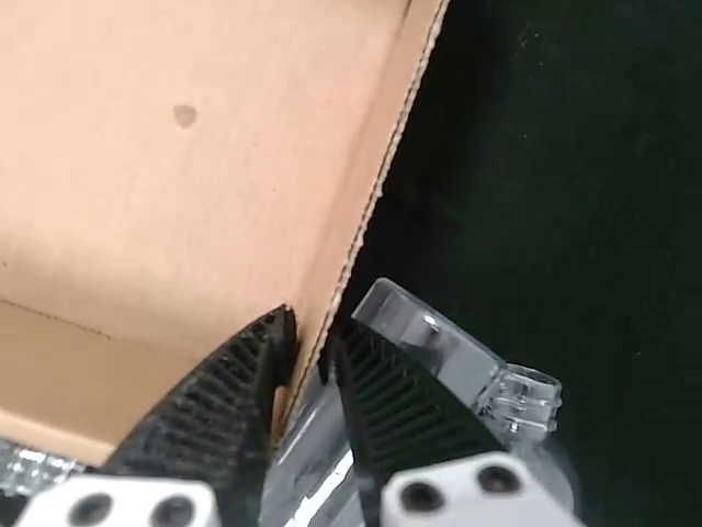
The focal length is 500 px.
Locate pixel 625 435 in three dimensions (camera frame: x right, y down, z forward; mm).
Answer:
(92, 58, 163)

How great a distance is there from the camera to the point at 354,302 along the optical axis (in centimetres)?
15.4

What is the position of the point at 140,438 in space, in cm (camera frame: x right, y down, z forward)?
(-3.6, 3.2, 8.7)

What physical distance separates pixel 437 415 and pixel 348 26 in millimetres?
109

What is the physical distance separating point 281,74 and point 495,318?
98 mm

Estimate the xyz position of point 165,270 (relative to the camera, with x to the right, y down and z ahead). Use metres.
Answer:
(-0.053, 0.004, 0.147)

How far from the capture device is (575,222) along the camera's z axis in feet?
0.51

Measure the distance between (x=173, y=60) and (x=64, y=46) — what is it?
0.03 m

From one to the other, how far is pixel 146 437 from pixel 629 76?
0.16 meters

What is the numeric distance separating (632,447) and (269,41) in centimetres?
17.1

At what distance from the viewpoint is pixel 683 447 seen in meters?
0.17

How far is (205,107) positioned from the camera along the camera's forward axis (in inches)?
5.63

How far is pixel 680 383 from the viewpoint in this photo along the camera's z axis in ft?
0.53

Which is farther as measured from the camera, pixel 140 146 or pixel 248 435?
pixel 140 146

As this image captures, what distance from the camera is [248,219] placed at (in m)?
0.15

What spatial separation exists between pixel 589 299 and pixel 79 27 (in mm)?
171

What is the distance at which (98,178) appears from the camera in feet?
0.47

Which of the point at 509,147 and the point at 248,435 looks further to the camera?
the point at 509,147

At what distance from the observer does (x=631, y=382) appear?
0.530ft

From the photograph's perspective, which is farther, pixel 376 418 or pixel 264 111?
pixel 264 111

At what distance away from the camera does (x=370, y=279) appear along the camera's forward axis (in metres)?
0.15
